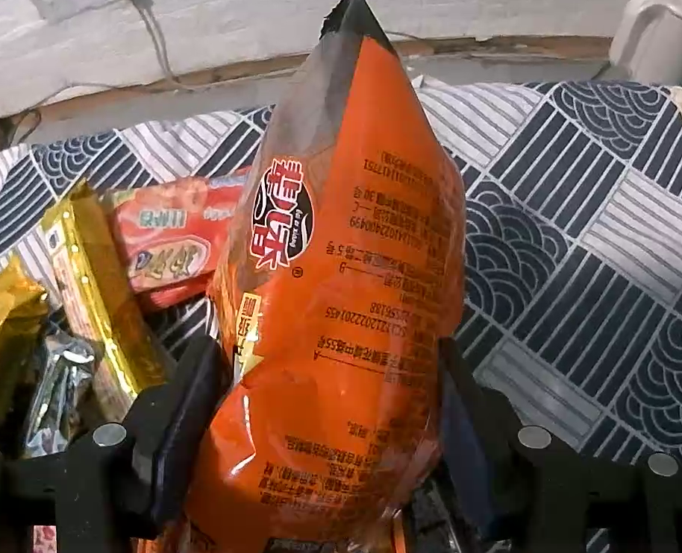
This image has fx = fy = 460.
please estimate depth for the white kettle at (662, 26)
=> about 50.1 cm
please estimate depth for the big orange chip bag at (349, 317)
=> about 9.6 cm
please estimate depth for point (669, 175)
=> about 24.7 cm
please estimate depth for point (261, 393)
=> about 8.9 cm
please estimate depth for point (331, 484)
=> about 9.0 cm
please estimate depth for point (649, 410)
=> about 21.0 cm
